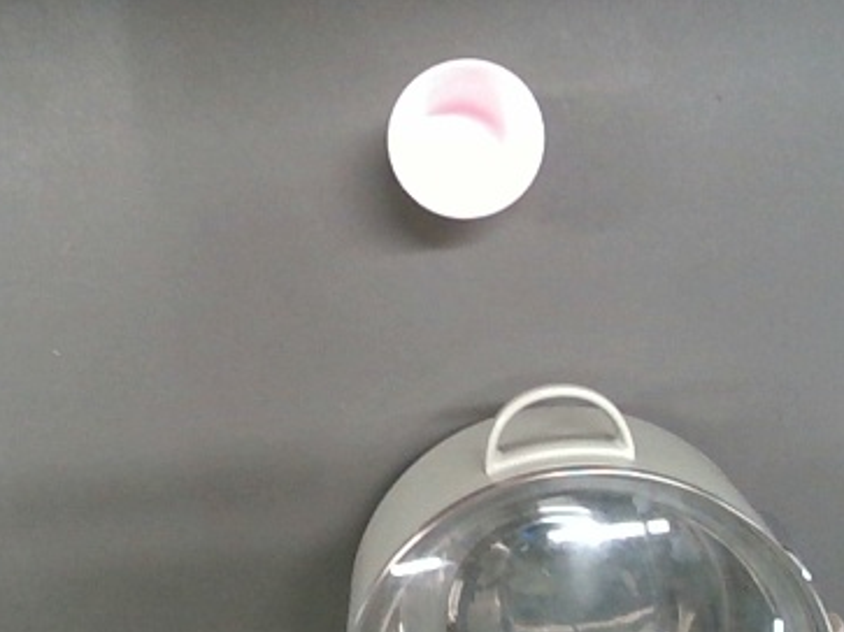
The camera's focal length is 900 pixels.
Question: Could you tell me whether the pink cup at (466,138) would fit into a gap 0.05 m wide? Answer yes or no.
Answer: No

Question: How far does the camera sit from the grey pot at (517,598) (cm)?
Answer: ~55.2 cm

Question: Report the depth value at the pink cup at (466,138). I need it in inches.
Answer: ~20.6 in

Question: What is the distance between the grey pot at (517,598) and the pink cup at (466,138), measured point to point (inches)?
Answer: ~11.0 in

